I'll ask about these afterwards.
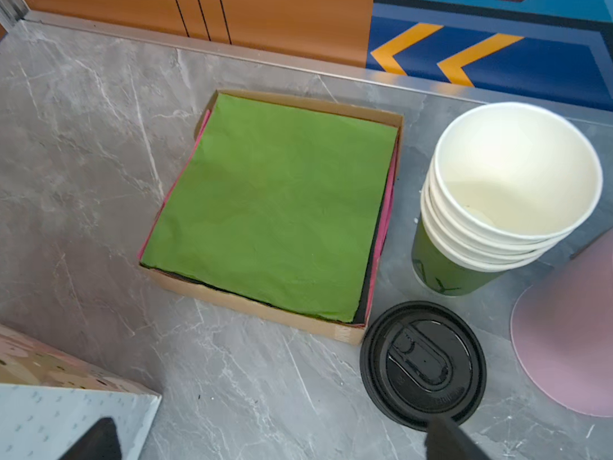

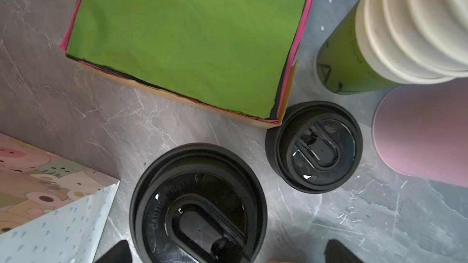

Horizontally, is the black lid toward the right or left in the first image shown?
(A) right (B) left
(A) right
